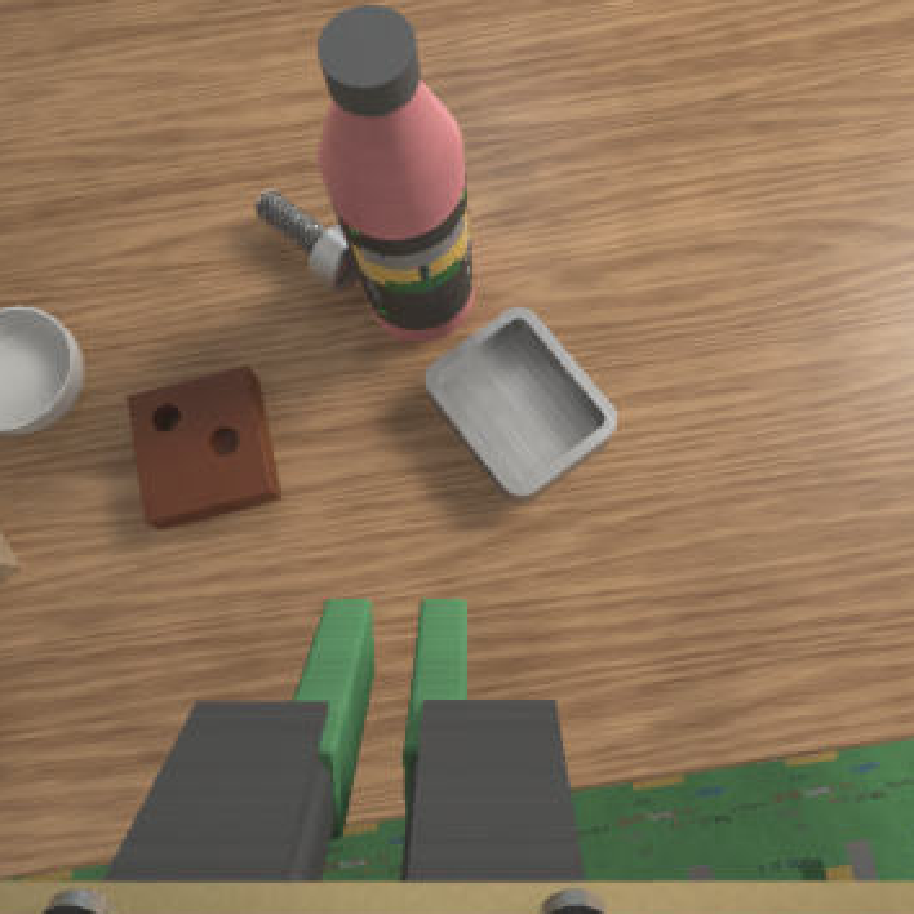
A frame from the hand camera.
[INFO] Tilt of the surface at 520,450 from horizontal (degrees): 0 degrees
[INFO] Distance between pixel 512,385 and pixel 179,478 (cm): 16 centimeters
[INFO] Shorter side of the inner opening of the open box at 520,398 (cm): 5 centimeters
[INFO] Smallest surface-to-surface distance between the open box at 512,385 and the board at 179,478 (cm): 8 centimeters
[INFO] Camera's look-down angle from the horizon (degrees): 75 degrees
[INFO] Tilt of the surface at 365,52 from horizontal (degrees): 0 degrees
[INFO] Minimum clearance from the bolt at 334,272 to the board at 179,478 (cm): 6 centimeters
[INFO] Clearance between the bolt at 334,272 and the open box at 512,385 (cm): 7 centimeters
